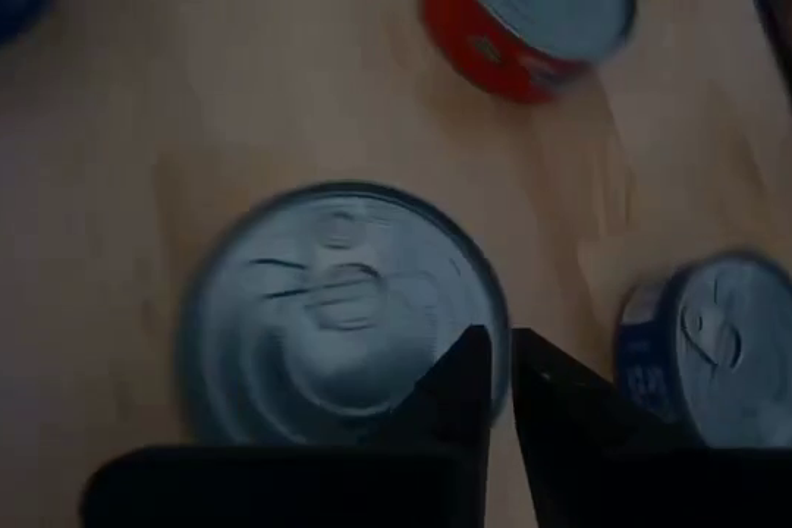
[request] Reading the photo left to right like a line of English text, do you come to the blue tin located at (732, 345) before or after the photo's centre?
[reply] After
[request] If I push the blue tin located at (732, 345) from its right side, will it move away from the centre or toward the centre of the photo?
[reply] Toward the centre
